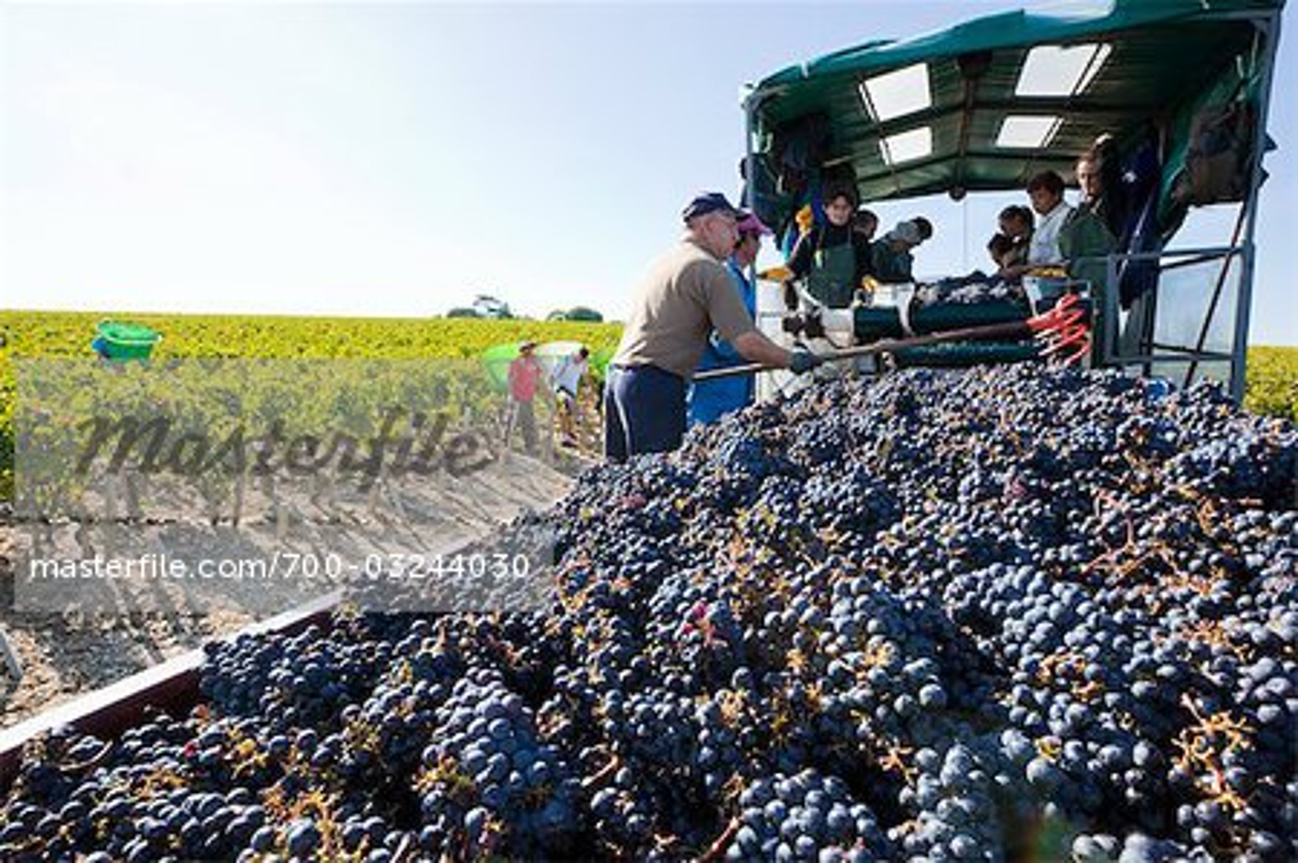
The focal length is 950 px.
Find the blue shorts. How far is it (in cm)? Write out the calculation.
Location: (641, 411)
Edges: (621, 460), (661, 370)
Span in pixels = √((661 - 621)² + (460 - 370)²) = 98 px
Actual span ≈ 44.7 cm
Depth = focal length × actual span / span in pixels = 950 × 44.7 / 98 = 433.3 cm
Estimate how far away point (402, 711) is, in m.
1.911
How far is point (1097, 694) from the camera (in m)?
1.712
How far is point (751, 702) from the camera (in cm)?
181.7
